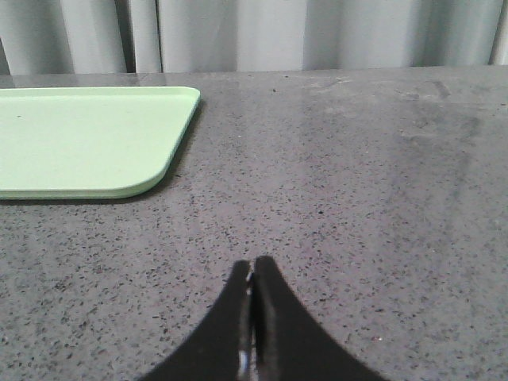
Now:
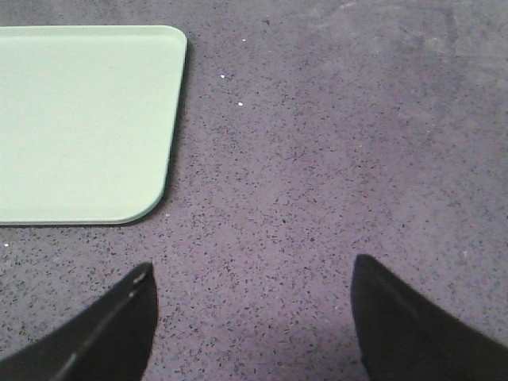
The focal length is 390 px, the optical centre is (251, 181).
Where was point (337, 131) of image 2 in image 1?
[342, 144]
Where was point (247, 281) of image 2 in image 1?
[247, 242]
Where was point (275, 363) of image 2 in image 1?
hidden
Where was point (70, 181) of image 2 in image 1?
[70, 173]
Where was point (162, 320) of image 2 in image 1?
[145, 272]
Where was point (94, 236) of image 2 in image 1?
[84, 211]
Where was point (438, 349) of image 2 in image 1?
on the gripper
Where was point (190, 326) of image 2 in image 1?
[177, 278]
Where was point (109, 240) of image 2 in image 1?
[99, 213]
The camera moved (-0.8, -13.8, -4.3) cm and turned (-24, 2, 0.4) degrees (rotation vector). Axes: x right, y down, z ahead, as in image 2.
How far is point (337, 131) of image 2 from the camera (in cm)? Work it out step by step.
In image 1: (342, 144)
Lens distortion: small
With the camera's turn undone = (342, 144) rotated by (24, -2, -0.4) degrees = (339, -39)
Shift in y = -39 - 131 = -170 px
Pixels from centre = -39 - 181 = -220 px
Depth = (focal length * move down - pixels from centre * move ahead) / shift = (390 * (-13.8) - (-220) * (-4.3)) / (-170) = (-5382 - 946) / (-170) = -6328 / (-170) = 37.2 cm
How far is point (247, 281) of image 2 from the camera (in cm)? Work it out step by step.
In image 1: (247, 242)
Lens distortion: small
With the camera's turn undone = (247, 242) rotated by (24, -2, -0.4) degrees = (233, 76)
Shift in y = 76 - 281 = -205 px
Pixels from centre = 76 - 181 = -105 px
Depth = (focal length * move down - pixels from centre * move ahead) / shift = (390 * (-13.8) - (-105) * (-4.3)) / (-205) = (-5382 - 451.5) / (-205) = -5833.5 / (-205) = 28.5 cm
